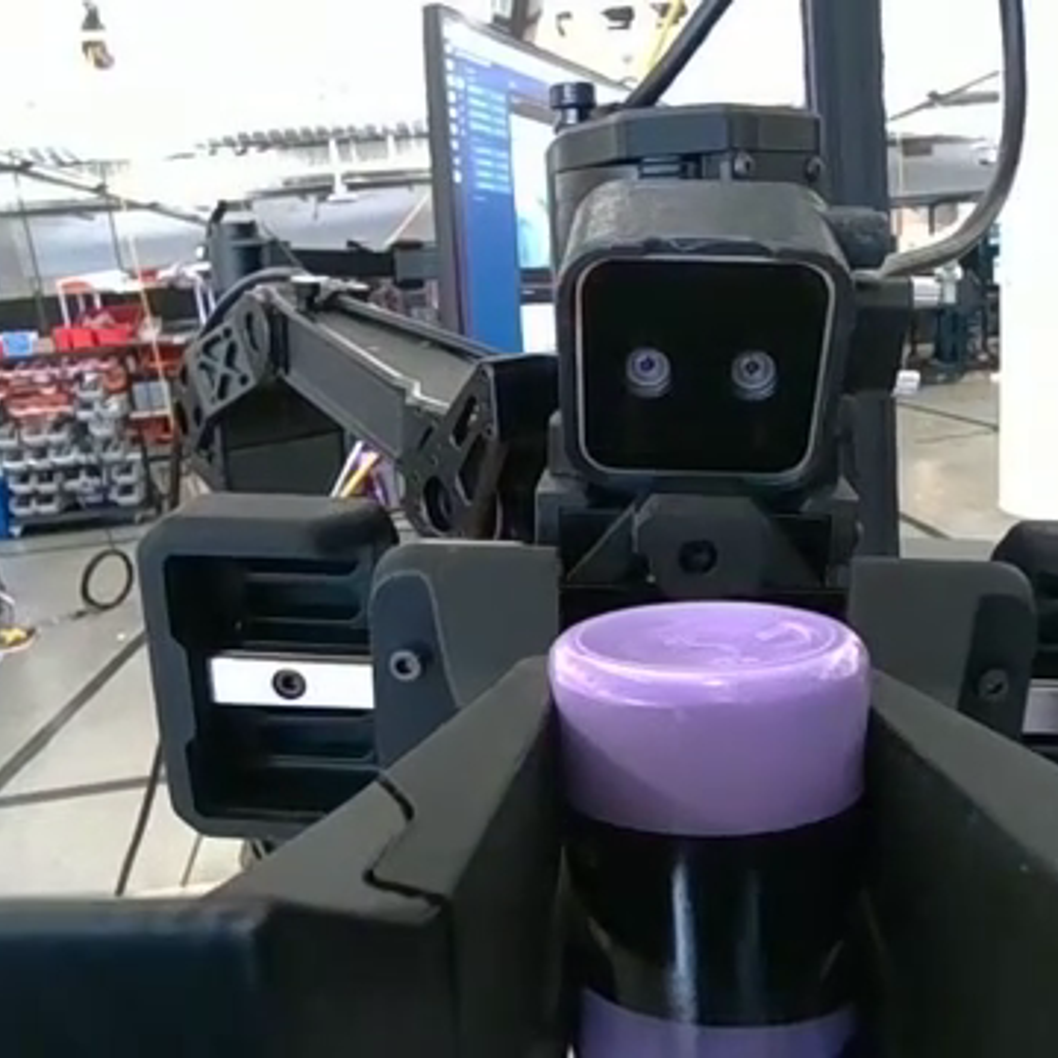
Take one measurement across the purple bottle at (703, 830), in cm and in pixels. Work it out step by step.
Physical span ~ 2.8 cm
Edges: (568, 830), (859, 830)
Span in the image = 859 - 568 = 291 px
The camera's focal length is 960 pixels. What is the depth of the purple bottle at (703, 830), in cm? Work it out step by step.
Distance from the camera = focal length * physical span / span in the image = 960 * 2.8 / 291 = 9.2 cm
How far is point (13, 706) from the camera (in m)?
3.424
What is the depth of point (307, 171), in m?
5.213
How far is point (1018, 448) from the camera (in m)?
4.154
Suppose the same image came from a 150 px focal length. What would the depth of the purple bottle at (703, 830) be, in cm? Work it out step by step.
Distance from the camera = focal length * physical span / span in the image = 150 * 2.8 / 291 = 1.4 cm
